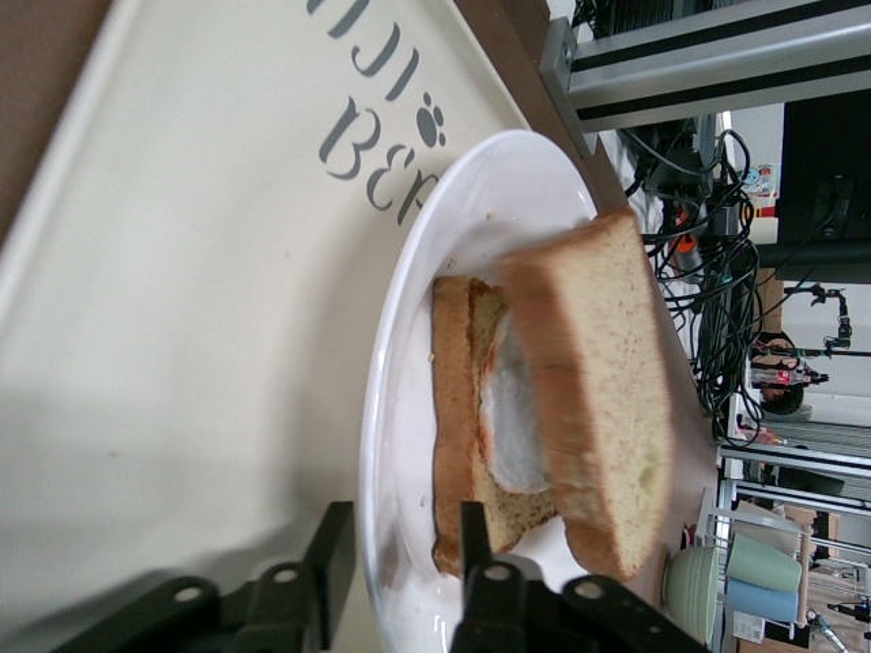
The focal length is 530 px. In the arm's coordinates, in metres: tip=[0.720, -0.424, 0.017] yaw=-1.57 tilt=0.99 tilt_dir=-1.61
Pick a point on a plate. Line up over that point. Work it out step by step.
Plate: at (408, 408)
Going straight down, the gripper lands at: (400, 530)
Error right in the image ≈ 0.027 m
Error up in the image ≈ 0.031 m
Image right, in the arm's axes = (cos(yaw), sin(yaw)) = (cos(-1.57), sin(-1.57)) = (0.001, -1.000)
Image up, in the arm's axes = (-sin(yaw), cos(yaw)) = (1.000, 0.001)
Move = error right × image right + error up × image up = 0.027 × (0.001, -1.000) + 0.031 × (1.000, 0.001) = (0.031, -0.027) m
Target = tip + move = (0.720, -0.424) + (0.031, -0.027) = (0.751, -0.451) m
Length of the move = √(0.031² + (-0.027)²) = 0.041 m
Lined up before the move (within 0.02 m)? 0.041 ≥ 0.02, so no
